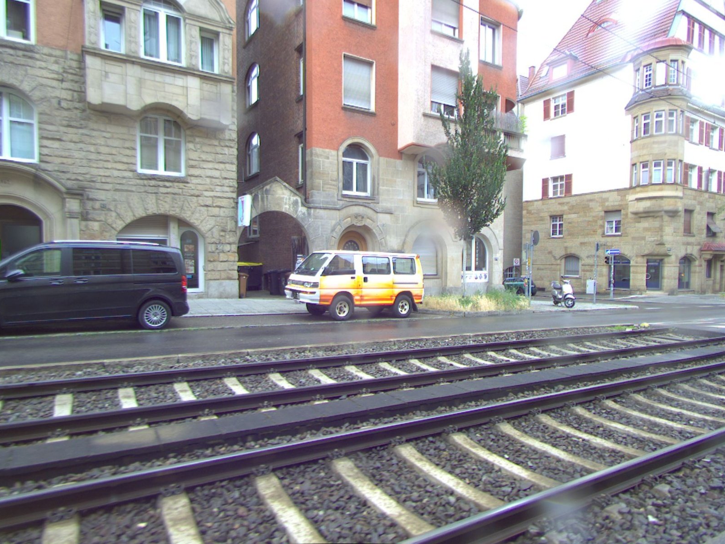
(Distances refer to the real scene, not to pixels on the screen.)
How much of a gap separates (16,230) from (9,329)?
5.18 meters

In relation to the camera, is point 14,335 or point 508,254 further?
point 508,254

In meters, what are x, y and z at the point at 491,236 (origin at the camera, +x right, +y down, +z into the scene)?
(6.48, -1.69, 22.70)

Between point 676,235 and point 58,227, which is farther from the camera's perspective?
point 676,235

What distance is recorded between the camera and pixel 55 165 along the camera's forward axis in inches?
501

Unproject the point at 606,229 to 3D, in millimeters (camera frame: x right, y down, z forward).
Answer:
(18797, -3145, 35092)

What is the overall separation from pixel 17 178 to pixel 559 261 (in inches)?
1463

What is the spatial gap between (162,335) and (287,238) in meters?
9.71

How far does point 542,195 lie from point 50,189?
3664cm

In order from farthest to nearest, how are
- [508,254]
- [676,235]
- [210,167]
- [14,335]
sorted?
[508,254] → [676,235] → [210,167] → [14,335]

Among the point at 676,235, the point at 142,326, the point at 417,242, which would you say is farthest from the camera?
the point at 676,235

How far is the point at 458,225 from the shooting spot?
16.7 meters

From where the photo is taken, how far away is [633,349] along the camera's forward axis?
928cm

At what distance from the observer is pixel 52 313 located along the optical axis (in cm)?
892

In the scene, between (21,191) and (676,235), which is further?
(676,235)

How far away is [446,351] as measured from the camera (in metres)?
8.51

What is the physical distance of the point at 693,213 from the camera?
114 feet

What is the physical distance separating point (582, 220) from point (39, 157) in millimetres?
36021

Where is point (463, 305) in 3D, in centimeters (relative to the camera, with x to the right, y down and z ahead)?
(345, 111, 1546)

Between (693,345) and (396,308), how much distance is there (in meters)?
7.27

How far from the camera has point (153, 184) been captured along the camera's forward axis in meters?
14.1

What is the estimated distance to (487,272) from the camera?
75.1 ft

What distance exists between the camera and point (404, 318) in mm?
13791
